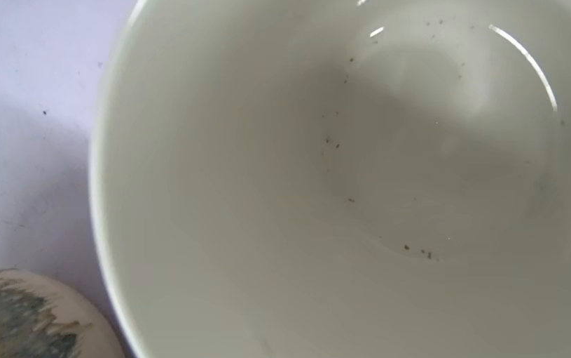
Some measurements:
The estimated depth of the surface at 42,141 from the camera is 19.3 cm.
The surface at 112,24 has a depth from the camera of 17.2 cm.
The distance from the camera to the surface at 91,32 is 17.6 cm.
The range from the camera to the surface at 92,69 is 17.8 cm.
The range from the camera to the surface at 43,74 is 18.7 cm.
The surface at 52,111 lies at a distance from the surface at 43,74 of about 1.3 cm.
